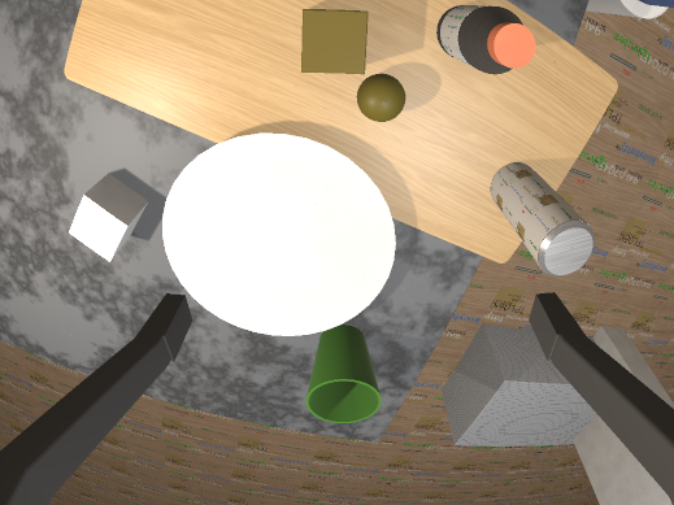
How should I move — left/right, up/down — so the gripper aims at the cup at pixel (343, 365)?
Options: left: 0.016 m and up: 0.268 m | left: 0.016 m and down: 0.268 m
left: 0.016 m and down: 0.268 m
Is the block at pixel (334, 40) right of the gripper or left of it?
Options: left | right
left
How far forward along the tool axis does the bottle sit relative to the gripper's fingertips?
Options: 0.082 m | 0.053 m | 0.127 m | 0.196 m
0.196 m
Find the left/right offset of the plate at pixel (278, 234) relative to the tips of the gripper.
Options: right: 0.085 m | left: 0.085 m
left: 0.085 m
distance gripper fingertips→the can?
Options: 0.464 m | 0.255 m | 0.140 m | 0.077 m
0.255 m
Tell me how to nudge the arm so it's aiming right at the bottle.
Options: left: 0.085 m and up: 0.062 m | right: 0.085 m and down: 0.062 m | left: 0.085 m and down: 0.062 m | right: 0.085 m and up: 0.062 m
right: 0.085 m and up: 0.062 m
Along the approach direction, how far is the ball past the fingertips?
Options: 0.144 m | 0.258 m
0.258 m
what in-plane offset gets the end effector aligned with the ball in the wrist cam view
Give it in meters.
right: 0.017 m and up: 0.005 m
